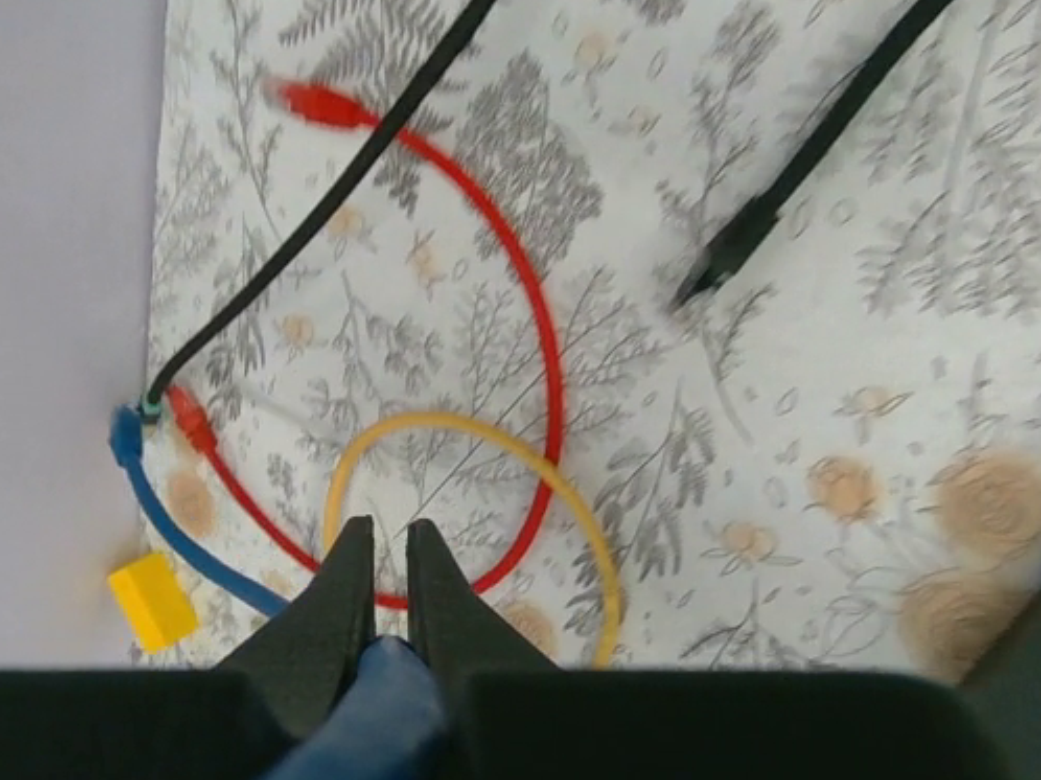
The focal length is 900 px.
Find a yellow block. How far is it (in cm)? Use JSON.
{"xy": [151, 597], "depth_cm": 49.6}
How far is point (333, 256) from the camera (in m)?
0.37
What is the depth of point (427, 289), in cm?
34.5
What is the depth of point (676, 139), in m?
0.27
